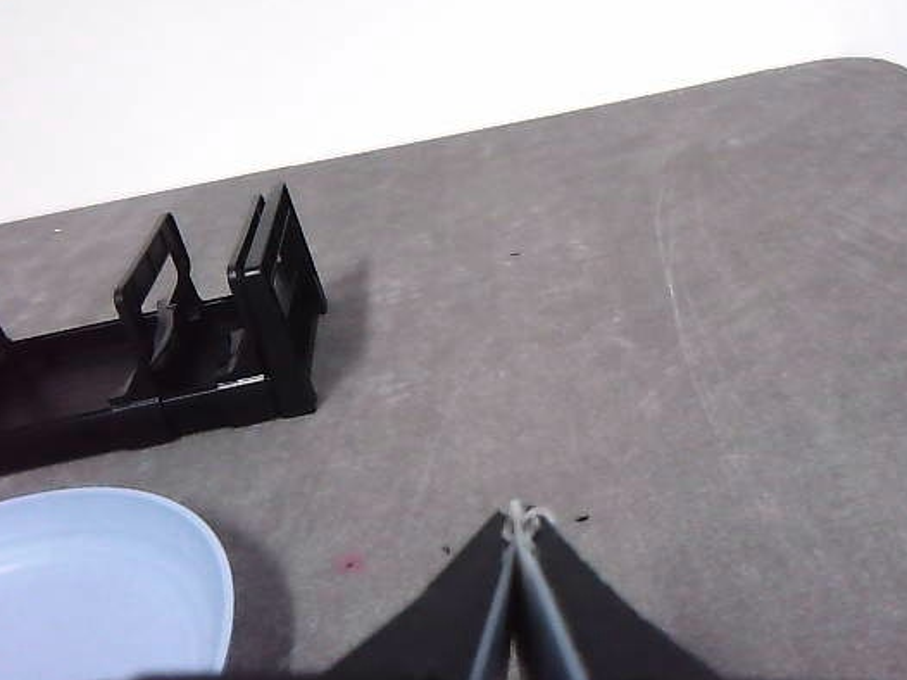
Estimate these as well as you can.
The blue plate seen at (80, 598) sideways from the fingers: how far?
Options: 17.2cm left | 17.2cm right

17.2cm left

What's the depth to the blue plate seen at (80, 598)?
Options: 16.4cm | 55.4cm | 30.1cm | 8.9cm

30.1cm

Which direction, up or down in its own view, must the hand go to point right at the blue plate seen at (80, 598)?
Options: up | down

down

